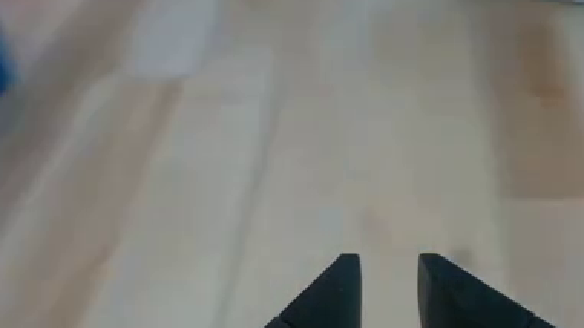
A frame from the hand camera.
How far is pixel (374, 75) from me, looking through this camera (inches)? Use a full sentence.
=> The camera is separated from pixel (374, 75) by 9.2in.
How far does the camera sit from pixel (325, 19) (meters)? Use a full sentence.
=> Pixel (325, 19) lies at roughly 0.271m from the camera.
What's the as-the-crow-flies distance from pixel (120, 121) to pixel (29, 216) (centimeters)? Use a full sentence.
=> The 3D distance between pixel (120, 121) and pixel (29, 216) comes to 5.7cm.
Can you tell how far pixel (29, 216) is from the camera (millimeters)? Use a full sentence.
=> Pixel (29, 216) appears at a camera distance of 206mm.
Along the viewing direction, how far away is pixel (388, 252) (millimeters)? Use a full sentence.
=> From where the picture was taken, pixel (388, 252) is about 168mm away.
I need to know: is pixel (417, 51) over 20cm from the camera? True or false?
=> True
